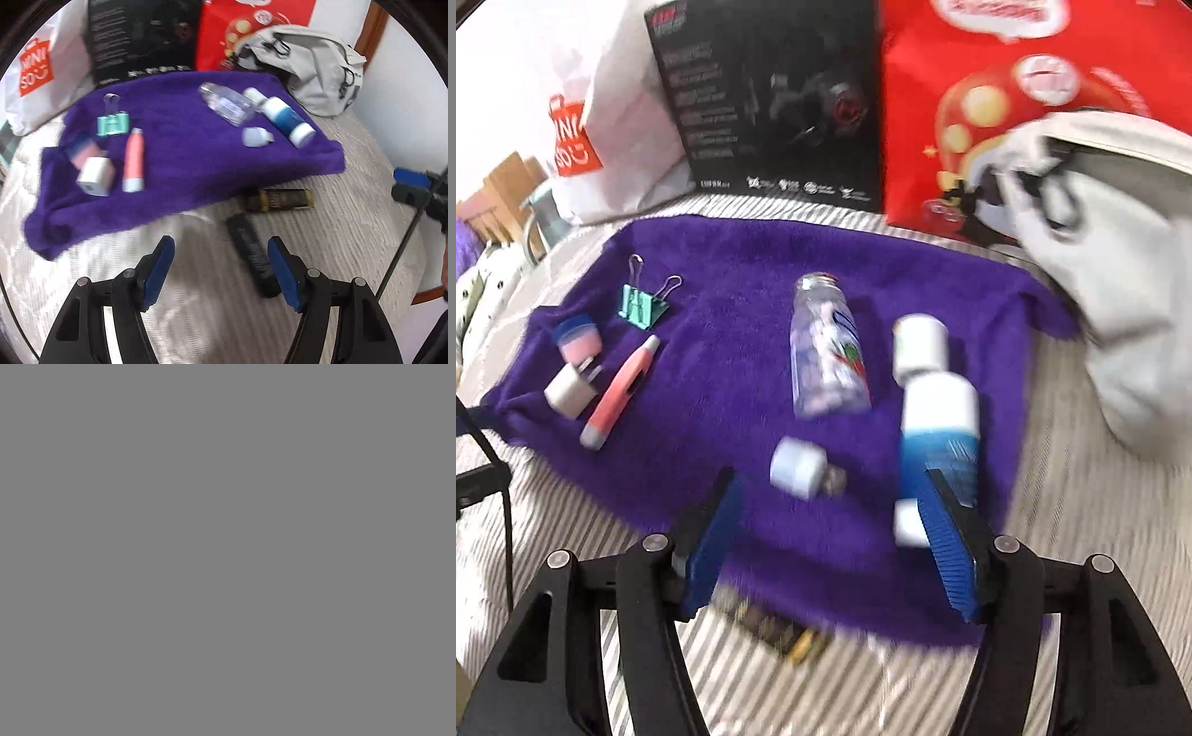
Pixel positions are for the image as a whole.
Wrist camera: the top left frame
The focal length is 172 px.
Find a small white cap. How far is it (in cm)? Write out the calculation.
Location: (256, 136)
Edge pixels: (258, 126), (258, 147)
Apparent span = 147 − 126 = 21 px
True span ≈ 2.4 cm
Depth = focal length × true span / apparent span = 172 × 2.4 / 21 = 19.7 cm
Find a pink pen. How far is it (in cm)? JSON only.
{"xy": [133, 161], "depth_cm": 15.2}
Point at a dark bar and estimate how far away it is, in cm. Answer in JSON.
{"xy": [280, 199], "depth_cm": 16.3}
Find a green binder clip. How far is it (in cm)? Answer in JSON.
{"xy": [113, 125], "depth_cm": 17.3}
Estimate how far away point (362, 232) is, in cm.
16.7
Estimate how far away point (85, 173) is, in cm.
12.1
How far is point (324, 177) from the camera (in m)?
0.200
